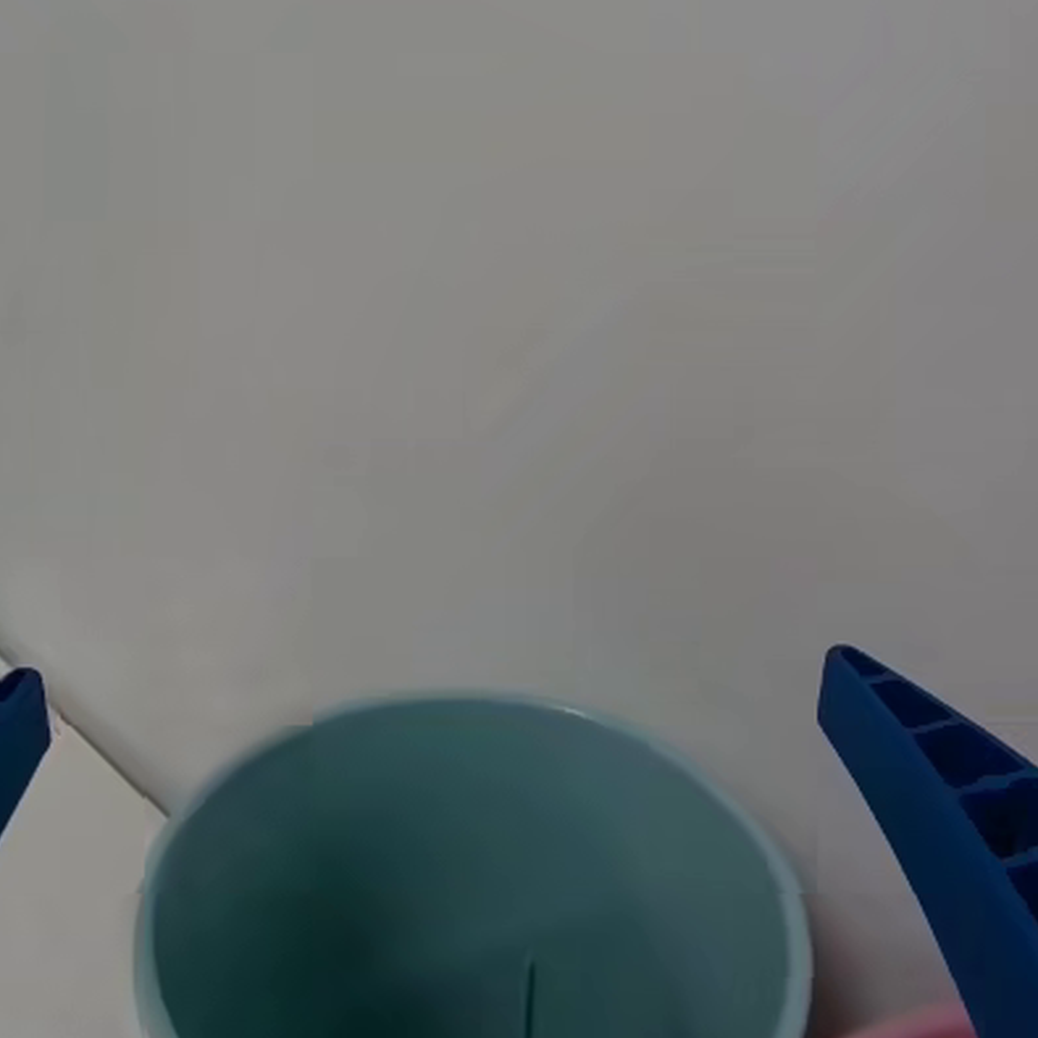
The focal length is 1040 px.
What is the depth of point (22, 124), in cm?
55.9
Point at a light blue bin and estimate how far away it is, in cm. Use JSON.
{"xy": [337, 970], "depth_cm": 34.1}
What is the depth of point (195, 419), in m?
0.490
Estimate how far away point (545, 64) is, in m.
0.303
